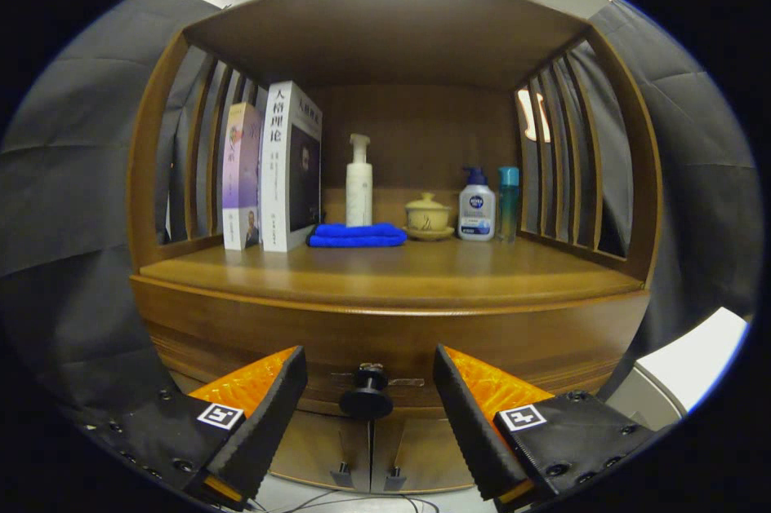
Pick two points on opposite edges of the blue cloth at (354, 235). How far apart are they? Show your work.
Physical span ≈ 13.4 cm
Edge pixels: (309, 236), (406, 235)
Span in pixels = √((406 − 309)² + (236 − 235)²) = 97 px
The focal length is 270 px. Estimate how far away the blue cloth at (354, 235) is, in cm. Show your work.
Distance = focal length × physical span ÷ span in pixels = 270 × 13.4 ÷ 97 = 37.3 cm
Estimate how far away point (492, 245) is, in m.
0.378
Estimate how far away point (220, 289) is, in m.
0.193
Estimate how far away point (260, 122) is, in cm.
33.2
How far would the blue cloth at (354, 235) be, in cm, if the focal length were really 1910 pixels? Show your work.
Distance = focal length × physical span ÷ span in pixels = 1910 × 13.4 ÷ 97 = 263.9 cm
